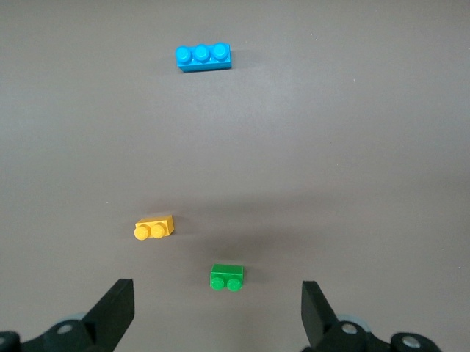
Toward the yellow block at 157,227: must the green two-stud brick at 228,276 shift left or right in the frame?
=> left
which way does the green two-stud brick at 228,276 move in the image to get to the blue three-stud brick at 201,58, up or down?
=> up
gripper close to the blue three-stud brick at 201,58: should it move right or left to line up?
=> left
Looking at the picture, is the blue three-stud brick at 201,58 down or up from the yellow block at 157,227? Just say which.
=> up
